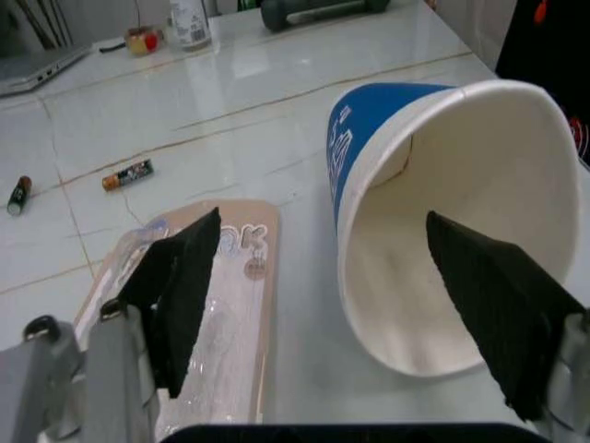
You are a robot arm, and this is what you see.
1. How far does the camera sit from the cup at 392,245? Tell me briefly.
About 17.6 centimetres.
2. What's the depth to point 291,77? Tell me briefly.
That's 37.1 centimetres.
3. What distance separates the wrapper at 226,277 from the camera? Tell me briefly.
It's roughly 18.3 centimetres from the lens.
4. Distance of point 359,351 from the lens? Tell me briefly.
Point 359,351 sits about 14.1 centimetres away.
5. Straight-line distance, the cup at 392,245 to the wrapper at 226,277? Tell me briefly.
Roughly 10.1 centimetres.
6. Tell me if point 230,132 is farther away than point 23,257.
Yes.
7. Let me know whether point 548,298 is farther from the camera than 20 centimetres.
No.
